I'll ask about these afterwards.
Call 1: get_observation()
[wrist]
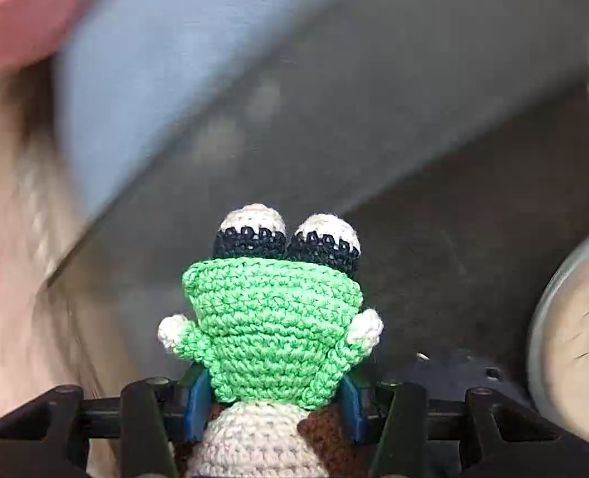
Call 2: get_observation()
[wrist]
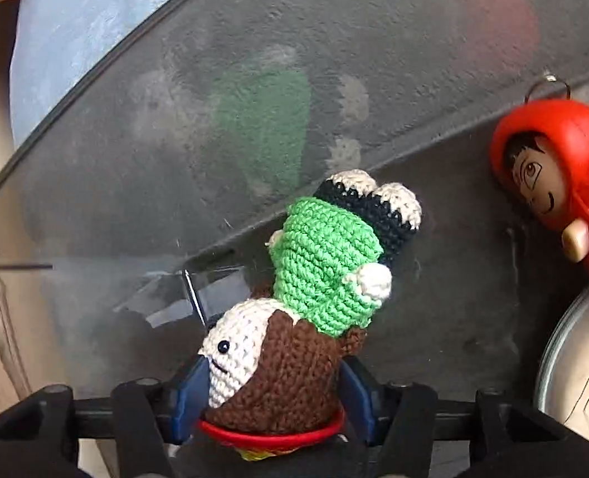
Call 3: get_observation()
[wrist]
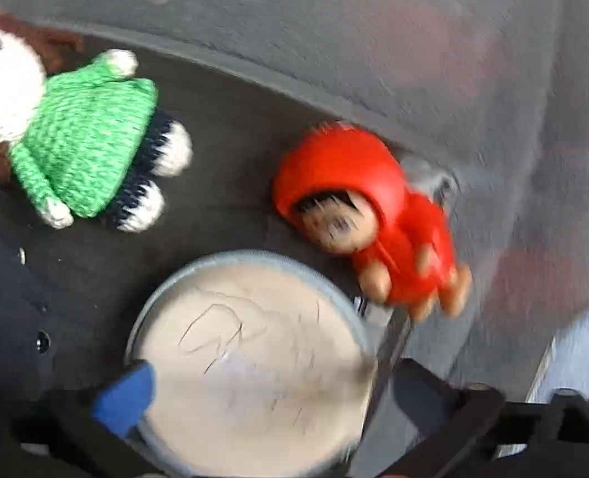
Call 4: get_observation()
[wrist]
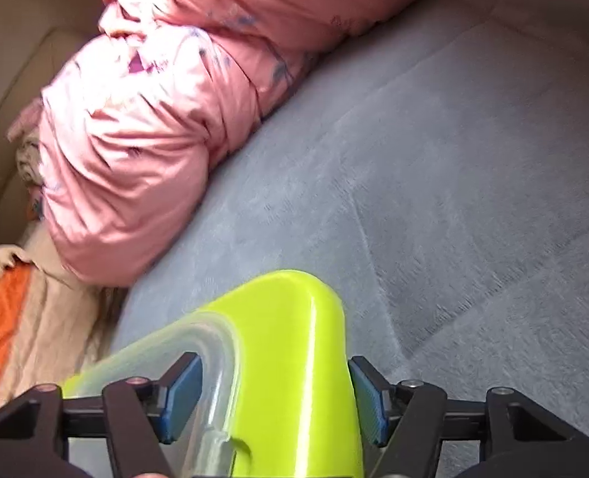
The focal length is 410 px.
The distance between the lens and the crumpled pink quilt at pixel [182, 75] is 577 millimetres.
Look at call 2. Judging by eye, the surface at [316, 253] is 138 millimetres from the camera.
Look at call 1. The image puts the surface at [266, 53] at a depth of 243 millimetres.
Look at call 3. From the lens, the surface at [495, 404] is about 81 millimetres away.
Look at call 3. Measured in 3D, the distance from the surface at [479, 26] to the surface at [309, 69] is 147 millimetres.
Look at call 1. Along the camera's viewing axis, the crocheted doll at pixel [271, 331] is 108 millimetres out.
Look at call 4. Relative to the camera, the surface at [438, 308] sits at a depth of 269 millimetres.
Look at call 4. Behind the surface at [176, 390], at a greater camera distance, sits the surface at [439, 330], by 160 millimetres.
